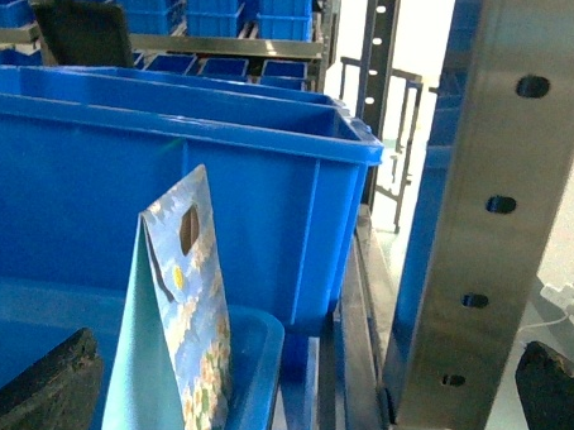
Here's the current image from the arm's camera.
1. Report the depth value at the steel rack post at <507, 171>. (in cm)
21.0
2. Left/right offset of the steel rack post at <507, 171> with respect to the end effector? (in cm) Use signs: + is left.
-9.0
